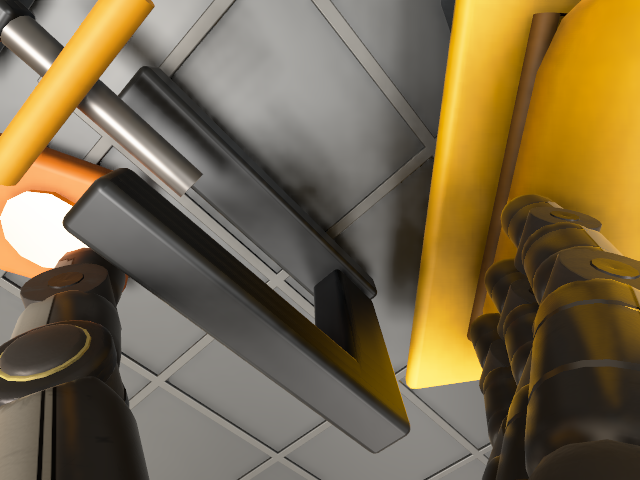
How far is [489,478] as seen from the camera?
104 mm

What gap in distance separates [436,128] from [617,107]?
105 millimetres

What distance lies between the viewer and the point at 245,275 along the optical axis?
13.2cm

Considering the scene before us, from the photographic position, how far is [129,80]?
0.206m

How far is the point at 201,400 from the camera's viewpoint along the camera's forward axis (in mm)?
314

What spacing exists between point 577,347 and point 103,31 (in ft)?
0.556

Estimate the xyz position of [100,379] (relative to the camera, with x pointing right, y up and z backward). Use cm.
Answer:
(-5.6, -3.5, -8.9)

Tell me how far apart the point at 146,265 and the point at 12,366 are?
0.140 ft

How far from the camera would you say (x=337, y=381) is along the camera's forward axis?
141 millimetres

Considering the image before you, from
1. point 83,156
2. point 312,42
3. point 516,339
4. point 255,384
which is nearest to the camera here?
point 516,339

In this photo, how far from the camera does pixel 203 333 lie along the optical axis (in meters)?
0.283

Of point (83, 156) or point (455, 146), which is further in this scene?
point (83, 156)

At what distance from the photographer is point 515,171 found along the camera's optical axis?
0.180 meters

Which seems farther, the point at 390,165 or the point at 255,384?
the point at 255,384

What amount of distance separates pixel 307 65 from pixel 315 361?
0.165 metres

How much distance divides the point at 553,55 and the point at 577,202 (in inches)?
2.56

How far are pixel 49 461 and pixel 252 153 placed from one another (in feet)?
0.618

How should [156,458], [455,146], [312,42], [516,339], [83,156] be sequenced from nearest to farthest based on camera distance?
[516,339], [455,146], [312,42], [83,156], [156,458]

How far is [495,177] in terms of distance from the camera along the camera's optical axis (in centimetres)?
19.2

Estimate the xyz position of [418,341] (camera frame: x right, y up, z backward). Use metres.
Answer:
(0.065, -0.067, -0.233)

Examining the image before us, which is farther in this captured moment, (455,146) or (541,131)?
(455,146)

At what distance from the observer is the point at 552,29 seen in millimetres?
159

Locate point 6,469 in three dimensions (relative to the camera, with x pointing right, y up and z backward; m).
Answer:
(-0.056, -0.041, -0.063)
